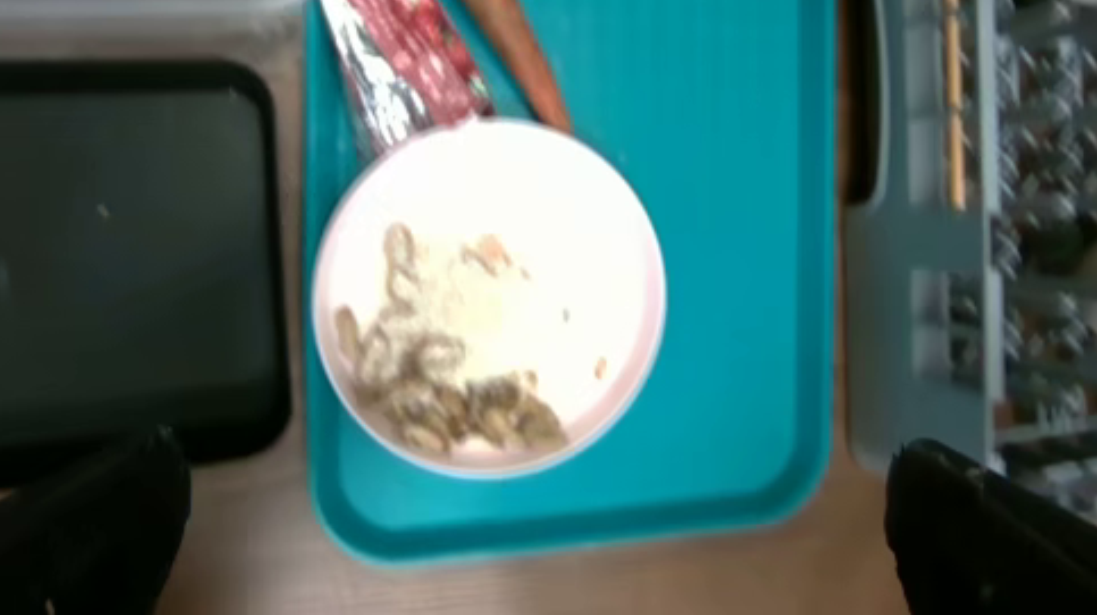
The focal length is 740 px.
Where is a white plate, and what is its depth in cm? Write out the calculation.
Location: (496, 175)
Endpoints: (488, 121), (488, 477)
Apparent span = 477 − 121 = 356 px
Real span ≈ 18.7 cm
Depth = focal length × real span / apparent span = 740 × 18.7 / 356 = 38.9 cm
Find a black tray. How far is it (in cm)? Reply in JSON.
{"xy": [46, 228], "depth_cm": 35.1}
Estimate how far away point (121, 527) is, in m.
0.081
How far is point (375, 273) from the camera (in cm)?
38.5
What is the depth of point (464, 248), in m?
0.395
